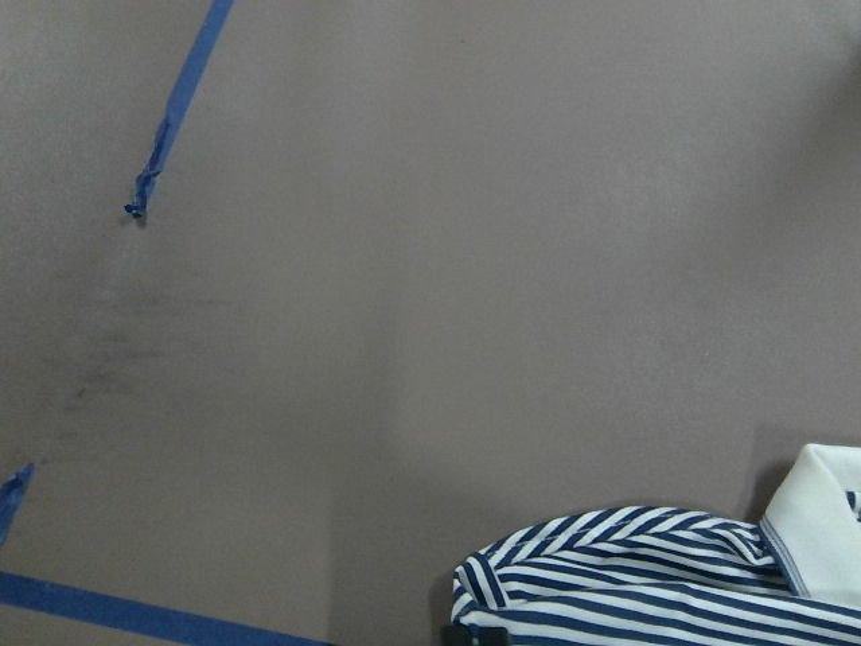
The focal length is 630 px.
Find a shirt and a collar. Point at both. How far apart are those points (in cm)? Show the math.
Shirt: pixel (628, 575), depth ≈ 24.0 cm
Collar: pixel (811, 528), depth ≈ 24.2 cm
Offset in the image plane ≈ 7.4 cm
Depth offset = 24.2 - 24.0 = 0.2 cm
Total distance = sqrt(offset in the image plane^2 + depth offset^2) = sqrt(7.4^2 + 0.2^2) = 7.4 cm
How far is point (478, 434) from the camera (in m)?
0.25
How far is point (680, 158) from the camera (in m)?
0.31
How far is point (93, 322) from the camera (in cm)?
25.3
